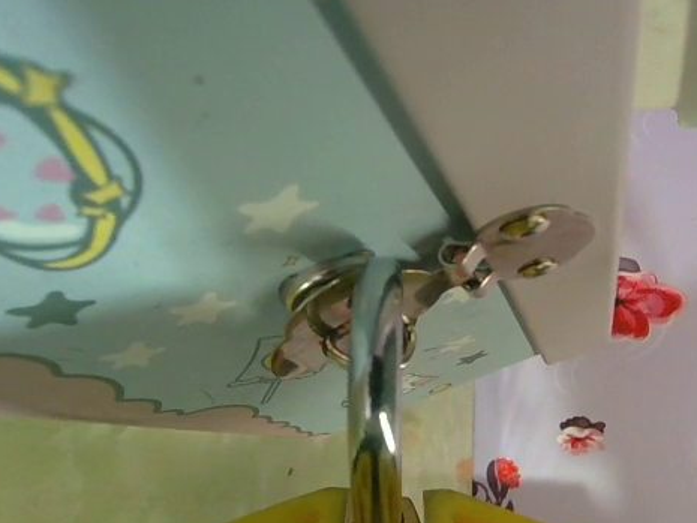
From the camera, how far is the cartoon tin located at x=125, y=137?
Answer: 0.05 meters.
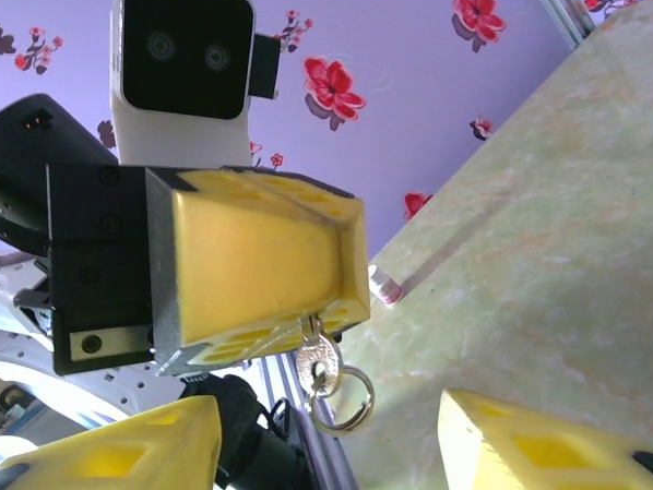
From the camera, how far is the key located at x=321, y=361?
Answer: 0.09 meters.
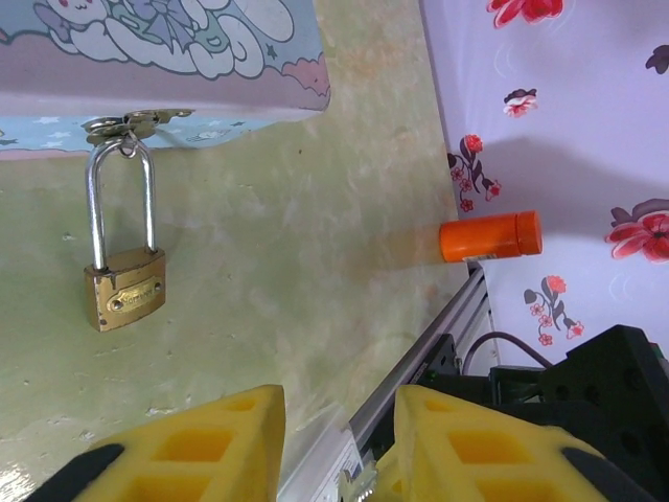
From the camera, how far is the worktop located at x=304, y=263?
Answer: 0.28 meters.
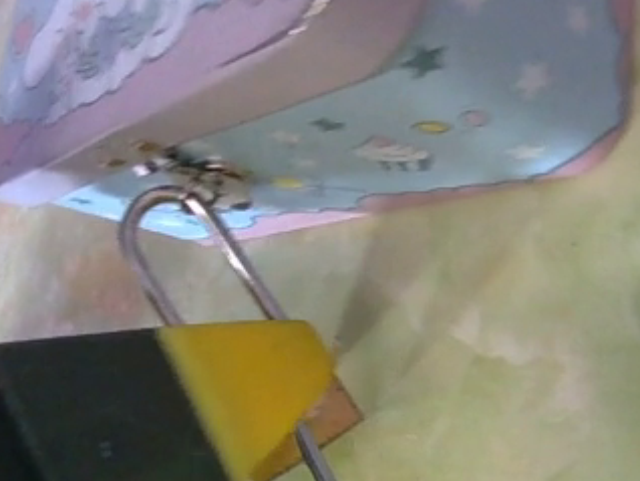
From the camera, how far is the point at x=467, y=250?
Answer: 0.18 meters.
